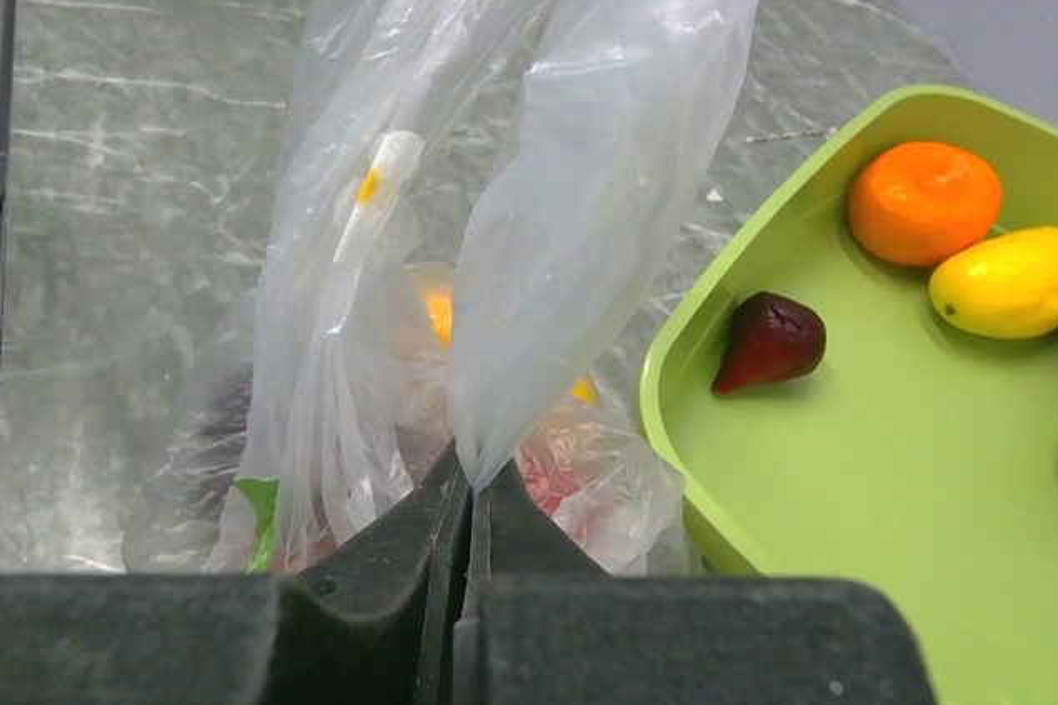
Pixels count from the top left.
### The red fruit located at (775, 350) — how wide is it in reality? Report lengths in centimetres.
4.8 centimetres

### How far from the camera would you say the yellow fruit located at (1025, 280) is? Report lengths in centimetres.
40.3 centimetres

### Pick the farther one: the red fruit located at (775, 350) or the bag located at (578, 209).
the red fruit

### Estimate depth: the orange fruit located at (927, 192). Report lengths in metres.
0.425 metres

